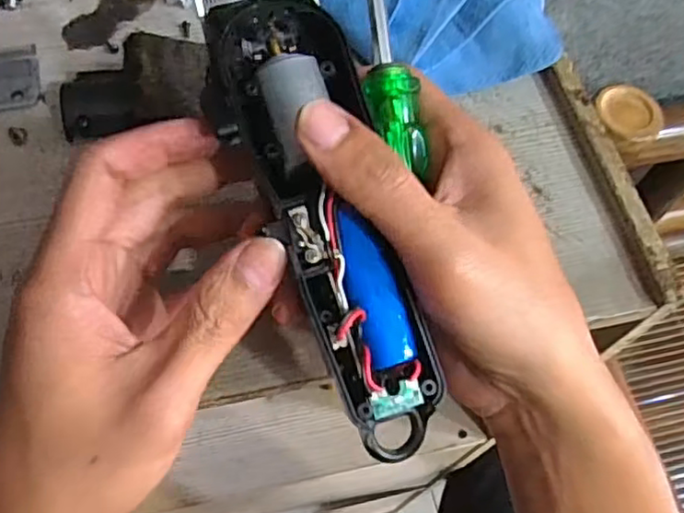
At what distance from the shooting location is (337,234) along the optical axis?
0.746 ft

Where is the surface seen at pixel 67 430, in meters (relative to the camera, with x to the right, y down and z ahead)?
(-0.085, 0.054, 0.200)

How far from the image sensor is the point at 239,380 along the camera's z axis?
0.28 meters

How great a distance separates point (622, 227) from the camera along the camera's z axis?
315 mm

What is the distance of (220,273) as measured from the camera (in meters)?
0.22

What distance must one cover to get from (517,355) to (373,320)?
0.163 feet

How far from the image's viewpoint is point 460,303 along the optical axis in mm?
217

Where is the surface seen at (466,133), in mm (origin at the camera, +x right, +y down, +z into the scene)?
(45, -45, 243)

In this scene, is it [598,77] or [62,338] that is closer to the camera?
[62,338]

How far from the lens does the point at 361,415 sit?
0.22 meters

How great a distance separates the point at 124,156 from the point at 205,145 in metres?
0.03

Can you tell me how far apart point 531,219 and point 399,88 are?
0.07 m

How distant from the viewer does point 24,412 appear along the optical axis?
0.660 feet

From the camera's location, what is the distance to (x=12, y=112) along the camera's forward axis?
32.4 centimetres

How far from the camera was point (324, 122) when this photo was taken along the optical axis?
0.688 ft

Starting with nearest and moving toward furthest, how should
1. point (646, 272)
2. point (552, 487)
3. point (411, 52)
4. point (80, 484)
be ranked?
point (80, 484) < point (552, 487) < point (646, 272) < point (411, 52)

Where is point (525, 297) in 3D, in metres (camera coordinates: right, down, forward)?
(0.061, 0.014, 0.223)

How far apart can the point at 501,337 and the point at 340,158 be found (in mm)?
79

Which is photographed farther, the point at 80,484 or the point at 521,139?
the point at 521,139

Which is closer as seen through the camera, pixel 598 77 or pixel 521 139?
pixel 521 139

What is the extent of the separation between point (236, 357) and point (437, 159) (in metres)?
0.12

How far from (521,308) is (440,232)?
3.9 centimetres

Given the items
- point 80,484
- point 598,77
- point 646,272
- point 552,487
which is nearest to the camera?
point 80,484
